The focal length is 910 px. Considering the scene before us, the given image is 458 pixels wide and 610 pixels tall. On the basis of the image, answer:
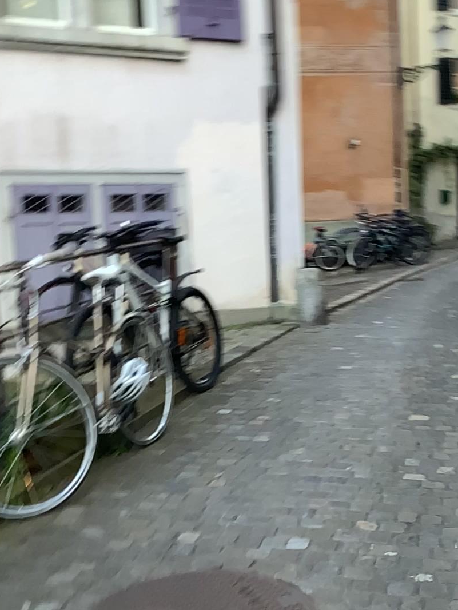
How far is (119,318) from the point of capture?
473cm

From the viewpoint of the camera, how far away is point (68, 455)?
442 cm

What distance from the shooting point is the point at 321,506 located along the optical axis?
3.74 meters

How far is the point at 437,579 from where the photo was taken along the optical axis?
3013 mm

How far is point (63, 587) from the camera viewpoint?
310cm

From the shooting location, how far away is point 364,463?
13.9ft

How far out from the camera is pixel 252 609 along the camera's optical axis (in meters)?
2.89

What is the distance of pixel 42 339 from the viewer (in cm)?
454

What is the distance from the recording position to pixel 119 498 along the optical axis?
3.99 metres

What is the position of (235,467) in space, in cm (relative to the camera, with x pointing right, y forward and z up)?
(3, 433, -78)
